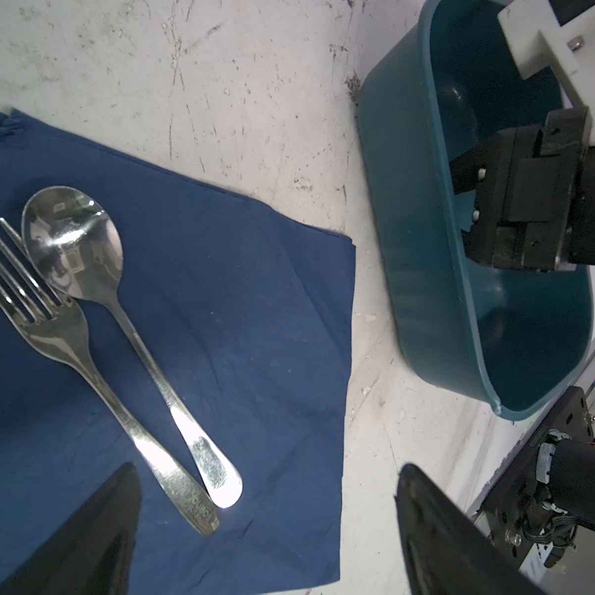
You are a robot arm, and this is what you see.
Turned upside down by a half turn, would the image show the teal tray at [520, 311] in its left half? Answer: Yes
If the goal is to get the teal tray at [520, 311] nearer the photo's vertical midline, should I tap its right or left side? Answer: Right
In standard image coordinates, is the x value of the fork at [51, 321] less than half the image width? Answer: Yes
